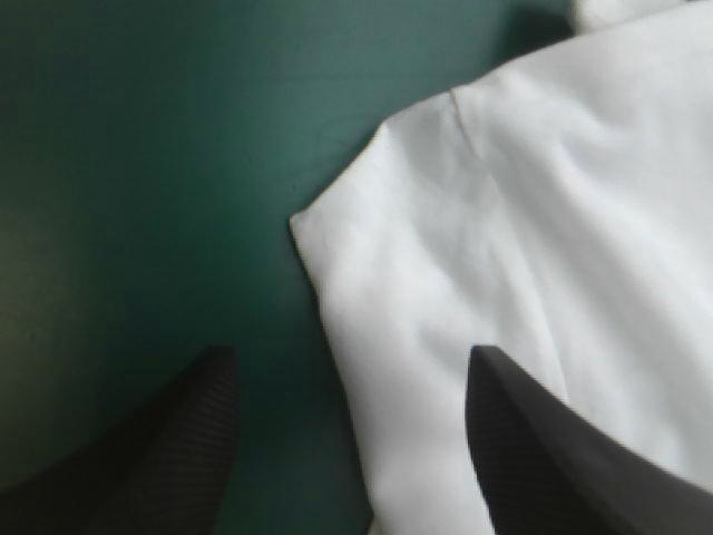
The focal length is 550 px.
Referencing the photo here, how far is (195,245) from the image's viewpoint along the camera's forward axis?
156mm

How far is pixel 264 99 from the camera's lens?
0.159 meters

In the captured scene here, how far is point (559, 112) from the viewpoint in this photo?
7.06 inches

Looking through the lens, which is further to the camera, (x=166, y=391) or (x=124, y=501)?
(x=166, y=391)

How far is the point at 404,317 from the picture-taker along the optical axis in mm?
163

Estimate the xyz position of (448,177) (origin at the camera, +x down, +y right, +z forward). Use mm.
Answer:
(-20, 30, 172)

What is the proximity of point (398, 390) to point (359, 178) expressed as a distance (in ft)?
0.209

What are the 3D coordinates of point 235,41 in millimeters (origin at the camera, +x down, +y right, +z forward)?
(-56, -33, 157)

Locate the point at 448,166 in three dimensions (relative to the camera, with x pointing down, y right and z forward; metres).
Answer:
(-0.023, 0.030, 0.172)

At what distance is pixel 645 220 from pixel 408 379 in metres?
0.098

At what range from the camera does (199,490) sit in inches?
3.68

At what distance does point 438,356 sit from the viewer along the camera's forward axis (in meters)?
0.166

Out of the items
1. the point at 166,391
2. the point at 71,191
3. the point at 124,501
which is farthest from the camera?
the point at 71,191

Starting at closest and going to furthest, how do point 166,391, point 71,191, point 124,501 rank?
point 124,501 < point 166,391 < point 71,191

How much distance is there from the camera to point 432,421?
16.5 cm

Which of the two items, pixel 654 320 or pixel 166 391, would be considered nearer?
pixel 166 391

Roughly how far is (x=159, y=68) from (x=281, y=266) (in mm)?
64

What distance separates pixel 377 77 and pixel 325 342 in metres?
0.081

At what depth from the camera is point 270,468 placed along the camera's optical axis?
16.3 centimetres

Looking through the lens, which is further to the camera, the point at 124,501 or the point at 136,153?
the point at 136,153

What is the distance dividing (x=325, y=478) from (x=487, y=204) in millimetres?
98

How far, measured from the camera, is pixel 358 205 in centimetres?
16.3

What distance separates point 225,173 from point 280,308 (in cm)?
4.2
